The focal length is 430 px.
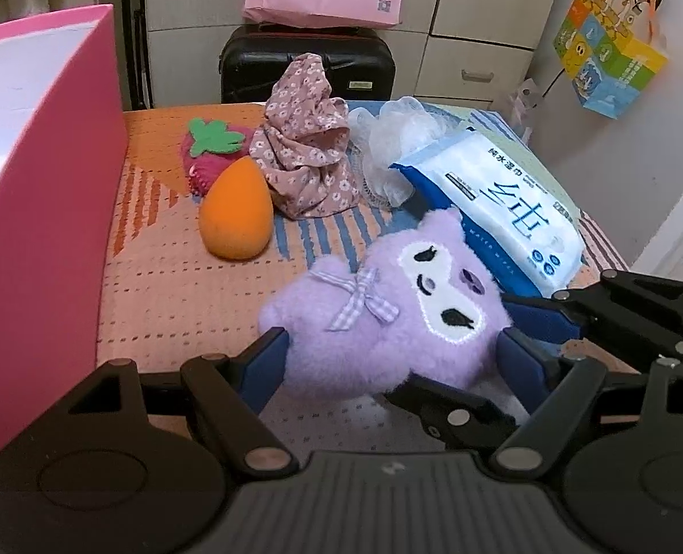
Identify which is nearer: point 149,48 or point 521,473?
point 521,473

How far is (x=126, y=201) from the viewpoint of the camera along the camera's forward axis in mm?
251

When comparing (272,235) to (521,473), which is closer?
(521,473)

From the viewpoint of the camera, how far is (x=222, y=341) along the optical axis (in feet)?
0.660

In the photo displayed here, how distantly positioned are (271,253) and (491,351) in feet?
0.441

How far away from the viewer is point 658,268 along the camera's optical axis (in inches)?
30.83

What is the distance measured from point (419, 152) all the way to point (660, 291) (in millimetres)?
159

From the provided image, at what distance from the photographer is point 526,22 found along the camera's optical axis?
0.947m

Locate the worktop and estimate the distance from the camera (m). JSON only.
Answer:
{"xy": [167, 276], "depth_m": 0.220}

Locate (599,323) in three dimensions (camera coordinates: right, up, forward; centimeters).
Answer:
(10.3, -2.1, 15.0)

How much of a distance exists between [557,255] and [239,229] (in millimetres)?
179

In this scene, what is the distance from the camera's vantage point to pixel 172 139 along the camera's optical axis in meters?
0.297

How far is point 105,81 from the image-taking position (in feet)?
0.696

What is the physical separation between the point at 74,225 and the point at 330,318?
0.411 feet

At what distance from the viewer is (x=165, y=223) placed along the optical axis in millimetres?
244

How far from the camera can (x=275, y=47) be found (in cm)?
74.1

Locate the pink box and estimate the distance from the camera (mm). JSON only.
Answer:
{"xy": [29, 224], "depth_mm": 120}

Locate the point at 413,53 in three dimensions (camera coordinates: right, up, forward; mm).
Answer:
(175, 576, 988)

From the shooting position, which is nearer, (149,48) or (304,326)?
(304,326)
